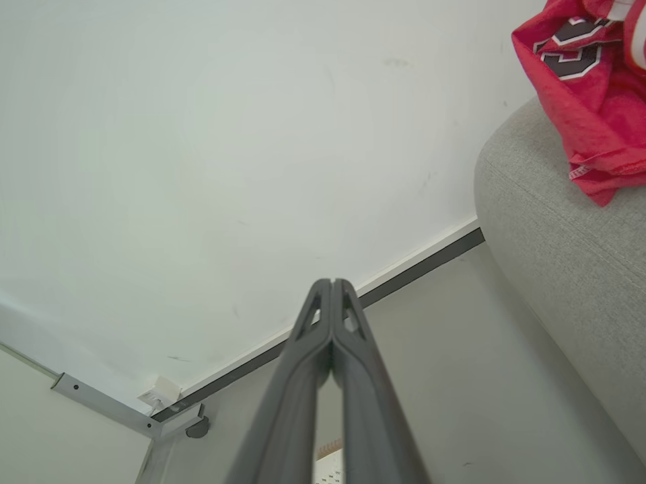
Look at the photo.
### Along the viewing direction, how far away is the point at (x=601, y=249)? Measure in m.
0.217 meters

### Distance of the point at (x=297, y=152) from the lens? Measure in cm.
64.2 centimeters

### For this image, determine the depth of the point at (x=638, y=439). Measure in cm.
21.8 centimeters

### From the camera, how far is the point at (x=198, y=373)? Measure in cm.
97.3 centimeters

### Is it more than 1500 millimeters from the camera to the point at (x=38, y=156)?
no

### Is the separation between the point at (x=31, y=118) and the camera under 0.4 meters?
no

